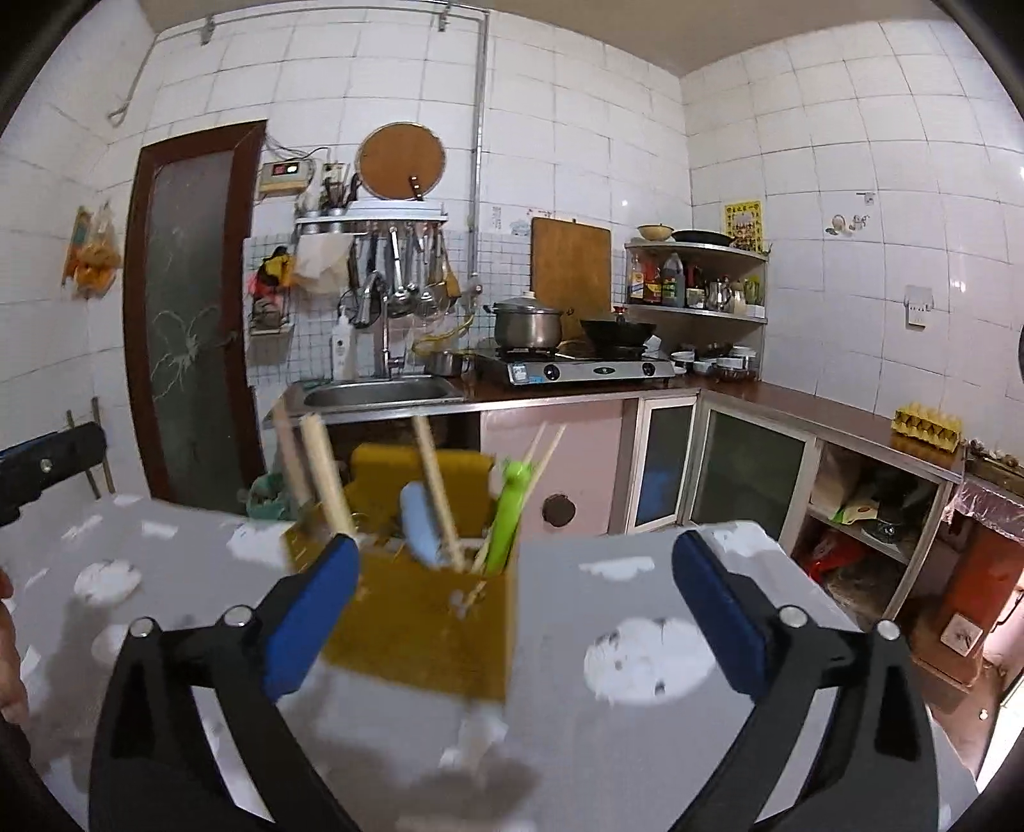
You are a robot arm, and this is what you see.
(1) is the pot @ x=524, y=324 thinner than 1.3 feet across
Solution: yes
